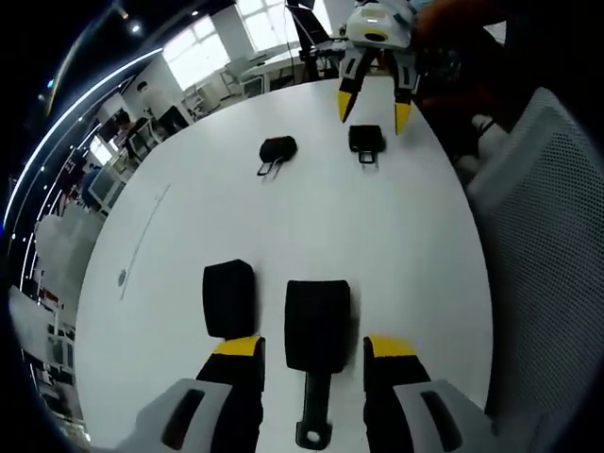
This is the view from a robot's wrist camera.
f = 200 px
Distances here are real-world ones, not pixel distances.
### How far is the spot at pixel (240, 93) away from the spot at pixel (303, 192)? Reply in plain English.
In the real scene, the spot at pixel (240, 93) and the spot at pixel (303, 192) are separated by 150.0 in, point to point.

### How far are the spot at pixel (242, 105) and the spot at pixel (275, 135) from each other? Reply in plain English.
The distance of the spot at pixel (242, 105) from the spot at pixel (275, 135) is about 14.9 in.

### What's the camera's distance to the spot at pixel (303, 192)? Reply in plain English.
The range from the camera to the spot at pixel (303, 192) is 9.7 in.

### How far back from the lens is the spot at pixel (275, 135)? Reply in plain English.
Judging by eye, the spot at pixel (275, 135) is 13.6 in from the camera.

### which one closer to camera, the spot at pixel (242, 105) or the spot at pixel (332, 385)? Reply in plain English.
Between the spot at pixel (332, 385) and the spot at pixel (242, 105), the nearer to the camera turns out to be the spot at pixel (332, 385).

